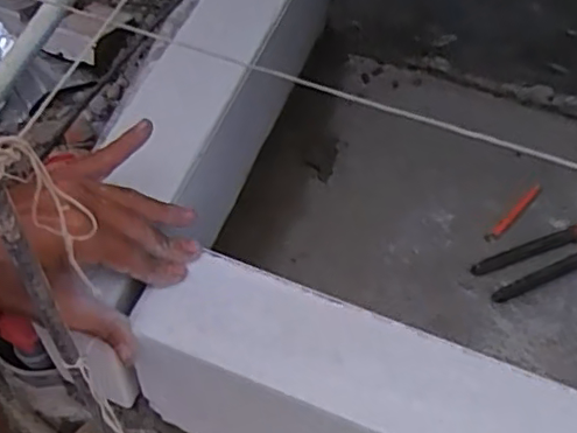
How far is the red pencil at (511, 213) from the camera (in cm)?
75.5
